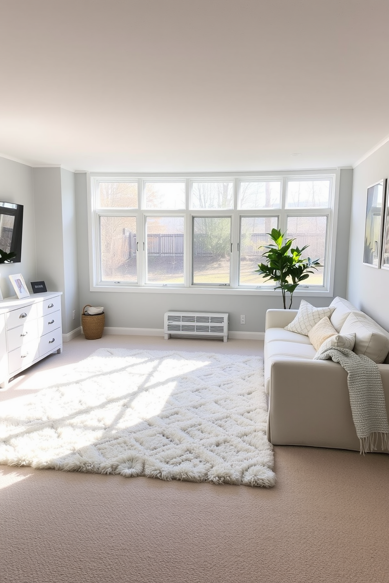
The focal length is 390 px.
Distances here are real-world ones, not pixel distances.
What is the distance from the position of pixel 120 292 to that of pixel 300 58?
4458 millimetres

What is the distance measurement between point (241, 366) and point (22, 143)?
3.39 metres

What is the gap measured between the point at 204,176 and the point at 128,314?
2378mm

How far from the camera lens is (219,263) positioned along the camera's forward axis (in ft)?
19.4

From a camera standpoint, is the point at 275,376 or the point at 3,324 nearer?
the point at 275,376

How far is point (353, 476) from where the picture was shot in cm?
251

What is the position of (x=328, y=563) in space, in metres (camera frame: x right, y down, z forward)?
(0.62, 1.26, 1.81)

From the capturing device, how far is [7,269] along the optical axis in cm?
477

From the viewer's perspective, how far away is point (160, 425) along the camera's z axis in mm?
3088

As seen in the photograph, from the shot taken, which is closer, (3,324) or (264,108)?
(264,108)

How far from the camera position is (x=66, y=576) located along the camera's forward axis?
1.72m

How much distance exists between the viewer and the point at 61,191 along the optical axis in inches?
211

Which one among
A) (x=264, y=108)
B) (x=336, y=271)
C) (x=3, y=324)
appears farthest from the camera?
(x=336, y=271)

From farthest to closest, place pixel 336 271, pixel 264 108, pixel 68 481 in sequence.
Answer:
1. pixel 336 271
2. pixel 264 108
3. pixel 68 481

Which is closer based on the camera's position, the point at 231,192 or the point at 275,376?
the point at 275,376

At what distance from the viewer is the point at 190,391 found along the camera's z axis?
12.5ft

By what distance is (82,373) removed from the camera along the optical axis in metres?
4.29

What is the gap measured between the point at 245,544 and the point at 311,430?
43.4 inches

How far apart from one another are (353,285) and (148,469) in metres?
3.62

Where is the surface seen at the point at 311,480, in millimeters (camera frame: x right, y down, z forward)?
(739, 1188, 2457)

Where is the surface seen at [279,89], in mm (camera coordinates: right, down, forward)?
(554, -1317, 2549)

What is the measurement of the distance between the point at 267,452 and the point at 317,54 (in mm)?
2449

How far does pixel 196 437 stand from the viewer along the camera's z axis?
289cm
